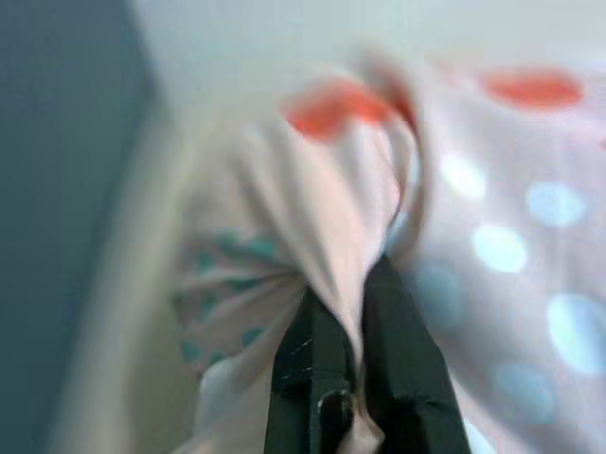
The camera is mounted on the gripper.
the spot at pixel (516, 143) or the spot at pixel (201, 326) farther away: the spot at pixel (201, 326)
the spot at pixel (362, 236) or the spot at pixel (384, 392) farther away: the spot at pixel (362, 236)
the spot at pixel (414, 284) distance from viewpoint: 9.2 cm
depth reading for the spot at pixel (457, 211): 9.2 cm
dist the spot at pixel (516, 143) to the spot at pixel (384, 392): 7.5 cm
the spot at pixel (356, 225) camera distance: 8.6 cm
